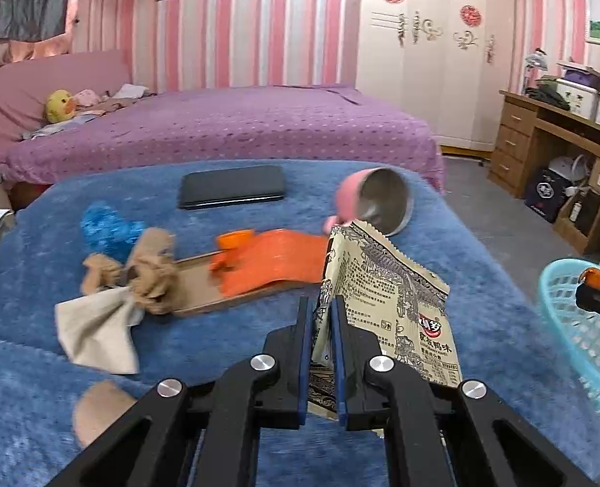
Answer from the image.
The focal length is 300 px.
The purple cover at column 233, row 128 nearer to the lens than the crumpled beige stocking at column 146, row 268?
No.
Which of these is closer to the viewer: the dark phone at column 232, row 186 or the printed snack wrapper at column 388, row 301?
The printed snack wrapper.
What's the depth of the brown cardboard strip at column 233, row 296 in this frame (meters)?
About 0.252 meters.
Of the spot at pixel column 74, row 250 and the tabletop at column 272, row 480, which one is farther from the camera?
The spot at pixel column 74, row 250.
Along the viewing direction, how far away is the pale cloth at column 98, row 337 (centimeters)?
About 19.3 centimeters.
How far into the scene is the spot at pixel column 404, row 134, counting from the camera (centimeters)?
About 100.7 centimeters.
